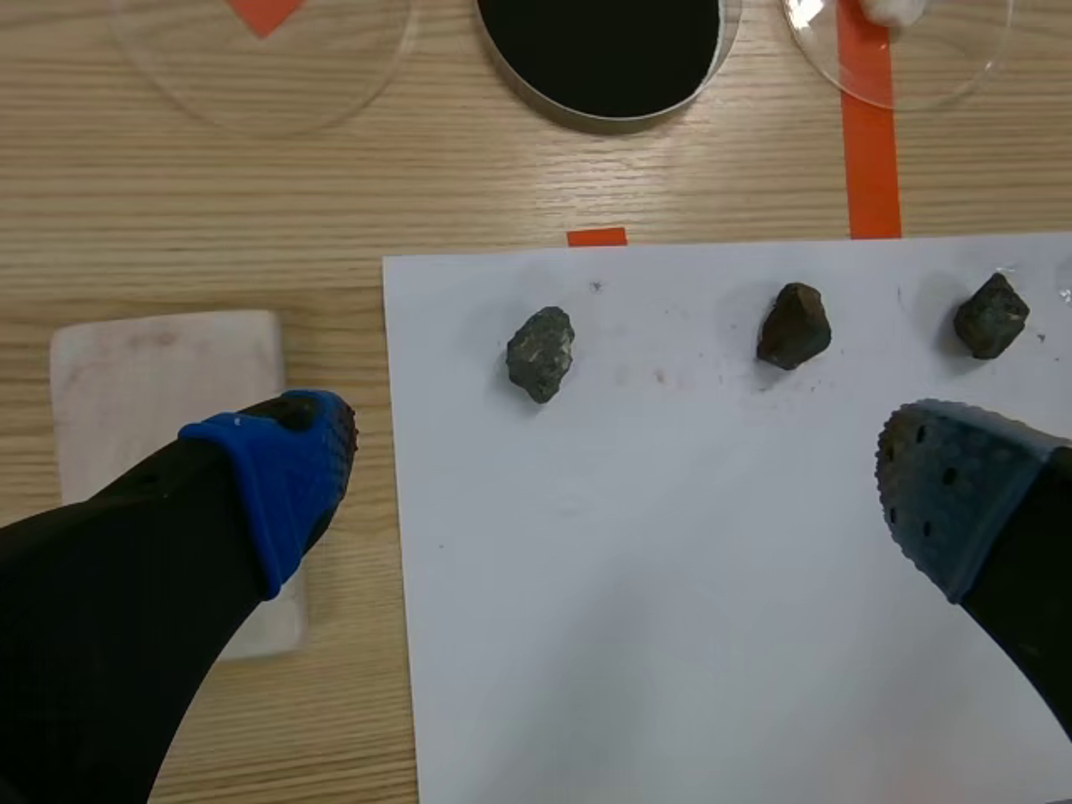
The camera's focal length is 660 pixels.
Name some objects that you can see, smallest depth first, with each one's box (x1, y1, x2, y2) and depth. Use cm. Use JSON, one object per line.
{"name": "white ceramic tile", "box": [50, 312, 307, 658], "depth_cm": 18.6}
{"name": "dark gray rock", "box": [506, 307, 575, 404], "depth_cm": 19.7}
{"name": "clear glass dish", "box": [111, 0, 412, 136], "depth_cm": 20.5}
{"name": "dark gray rock", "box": [757, 283, 832, 370], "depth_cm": 21.3}
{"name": "round black dish", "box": [477, 0, 722, 121], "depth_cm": 21.6}
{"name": "orange tape strip", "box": [568, 228, 628, 248], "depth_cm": 22.1}
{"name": "white paper sheet", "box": [385, 234, 1072, 804], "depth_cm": 22.2}
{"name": "dark gray rock", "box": [953, 273, 1030, 360], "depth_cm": 22.2}
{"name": "orange tape strip", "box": [838, 0, 903, 240], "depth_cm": 23.5}
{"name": "clear glass dish", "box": [779, 0, 1015, 109], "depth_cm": 24.0}

